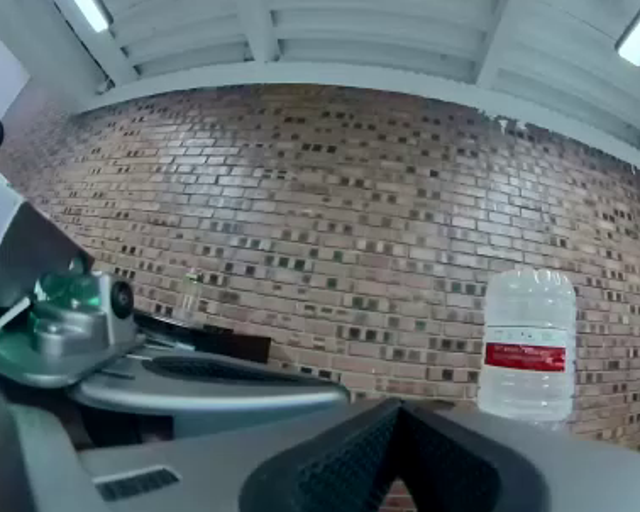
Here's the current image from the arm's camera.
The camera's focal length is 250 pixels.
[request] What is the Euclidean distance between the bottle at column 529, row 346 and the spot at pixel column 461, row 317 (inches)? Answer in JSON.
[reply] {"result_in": 19.2}
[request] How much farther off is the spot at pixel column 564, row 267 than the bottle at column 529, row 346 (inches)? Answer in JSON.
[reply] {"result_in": 16.6}
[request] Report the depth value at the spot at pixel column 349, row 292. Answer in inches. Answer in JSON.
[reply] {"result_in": 39.0}
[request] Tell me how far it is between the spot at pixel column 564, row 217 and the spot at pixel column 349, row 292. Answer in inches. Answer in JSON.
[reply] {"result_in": 45.0}
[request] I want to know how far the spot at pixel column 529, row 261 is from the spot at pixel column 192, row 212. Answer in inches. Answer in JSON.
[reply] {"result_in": 63.1}
